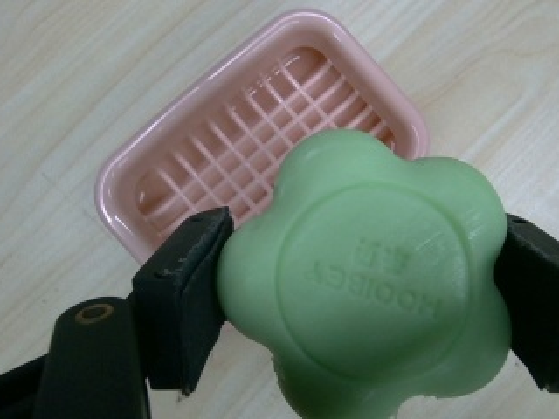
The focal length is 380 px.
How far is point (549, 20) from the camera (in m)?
0.191
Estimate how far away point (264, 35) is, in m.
0.152
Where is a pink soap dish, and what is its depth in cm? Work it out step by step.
Position in the image: (299, 82)
Endpoints: (98, 181), (384, 73)
Span in pixels = sqrt((384 - 98)^2 + (181 - 73)^2) = 306 px
Real span ≈ 12.3 cm
Depth = focal length * real span / span in pixels = 380 * 12.3 / 306 = 15.3 cm
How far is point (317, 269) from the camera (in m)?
0.073
